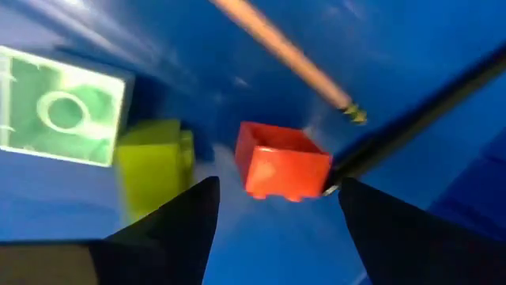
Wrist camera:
Query: Give the up/down error between the gripper's forward axis and the red block, measured in the wrist camera view. Give it in m. Count up as positive.
Result: 0.014
